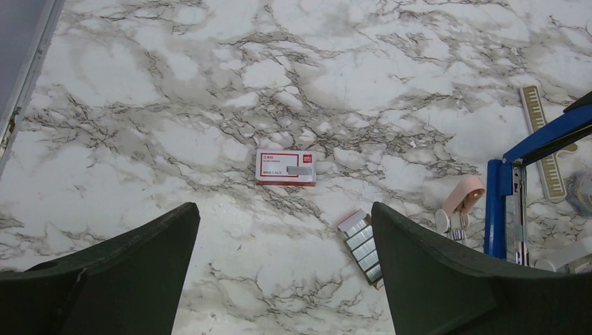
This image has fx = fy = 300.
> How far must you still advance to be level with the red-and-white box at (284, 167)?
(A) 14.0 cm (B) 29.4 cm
(A)
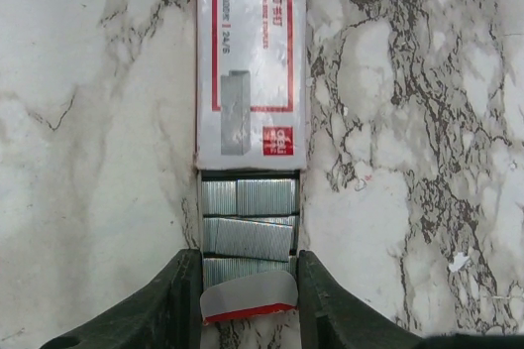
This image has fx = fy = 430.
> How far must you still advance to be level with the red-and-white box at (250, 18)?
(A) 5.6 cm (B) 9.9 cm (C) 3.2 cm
(A)
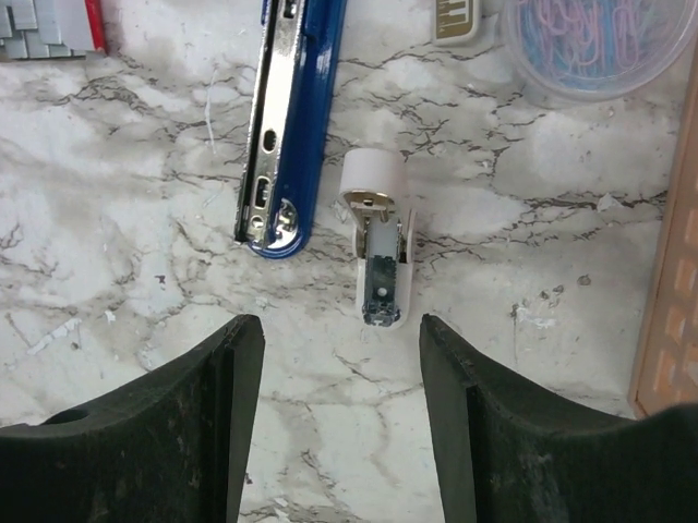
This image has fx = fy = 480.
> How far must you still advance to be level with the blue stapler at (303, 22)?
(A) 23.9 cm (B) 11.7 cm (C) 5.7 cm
(B)
